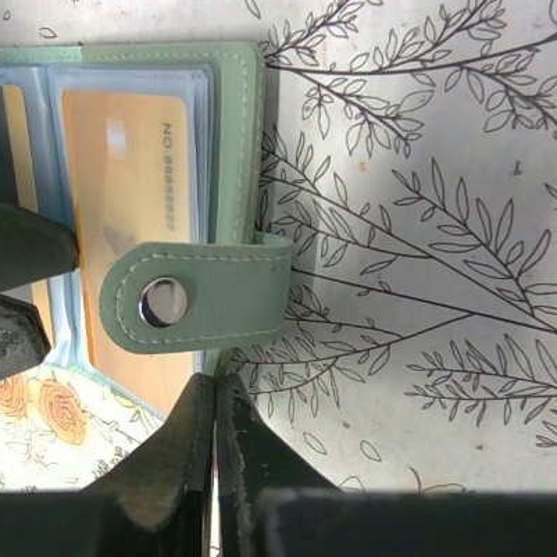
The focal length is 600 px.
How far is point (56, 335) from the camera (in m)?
0.203
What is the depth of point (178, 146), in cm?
13.6
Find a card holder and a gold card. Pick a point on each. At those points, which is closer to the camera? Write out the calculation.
Card holder: at (220, 265), depth ≈ 11.9 cm
Gold card: at (125, 129), depth ≈ 14.6 cm
Comparison: 11.9 < 14.6
Closer: card holder
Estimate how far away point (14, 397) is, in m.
0.248
